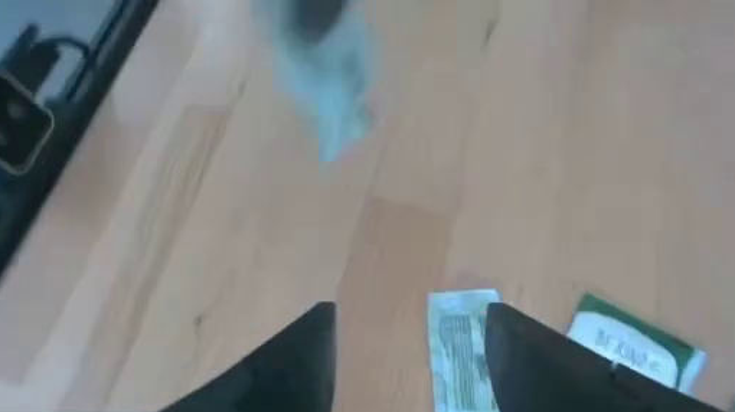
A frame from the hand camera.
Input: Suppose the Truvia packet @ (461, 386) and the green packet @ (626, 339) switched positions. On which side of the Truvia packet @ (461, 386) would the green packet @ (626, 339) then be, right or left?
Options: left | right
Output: left
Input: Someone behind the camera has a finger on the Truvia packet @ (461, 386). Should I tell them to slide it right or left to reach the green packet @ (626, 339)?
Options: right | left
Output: right
